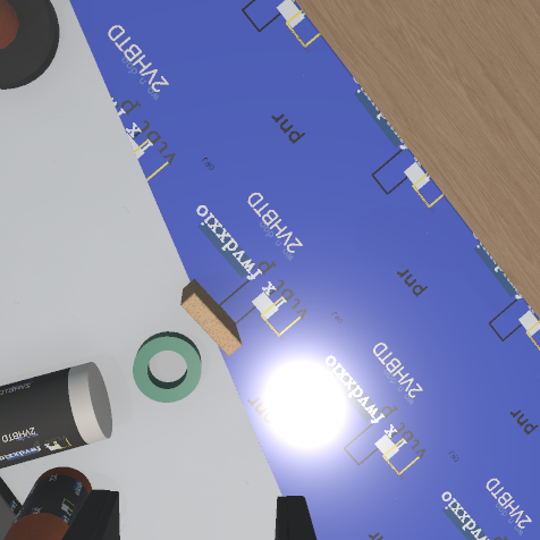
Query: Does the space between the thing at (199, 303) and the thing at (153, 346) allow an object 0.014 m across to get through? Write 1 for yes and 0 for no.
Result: 1
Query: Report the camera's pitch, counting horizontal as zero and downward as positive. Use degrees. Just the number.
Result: 80
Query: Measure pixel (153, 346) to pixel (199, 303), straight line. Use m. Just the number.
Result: 0.083
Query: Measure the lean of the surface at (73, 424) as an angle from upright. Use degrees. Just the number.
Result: 81
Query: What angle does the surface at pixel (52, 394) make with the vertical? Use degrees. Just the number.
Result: 49
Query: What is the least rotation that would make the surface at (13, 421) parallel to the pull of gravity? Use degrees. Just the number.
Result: 72
